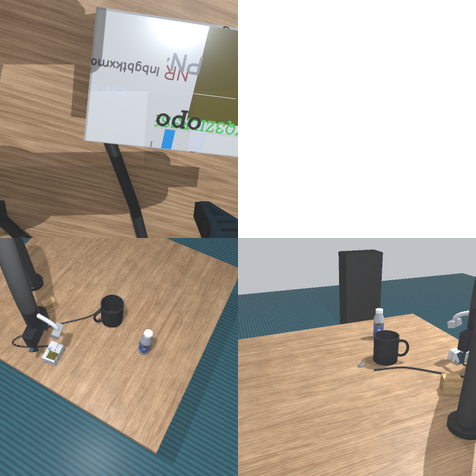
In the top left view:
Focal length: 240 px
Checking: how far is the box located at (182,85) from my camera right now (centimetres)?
9.0 cm

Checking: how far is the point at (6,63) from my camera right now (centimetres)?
12.1 cm

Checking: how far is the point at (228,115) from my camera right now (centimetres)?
9.5 cm

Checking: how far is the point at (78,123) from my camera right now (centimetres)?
13.4 cm

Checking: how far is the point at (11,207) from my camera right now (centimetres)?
15.2 cm

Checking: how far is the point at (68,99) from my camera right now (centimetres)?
12.9 cm

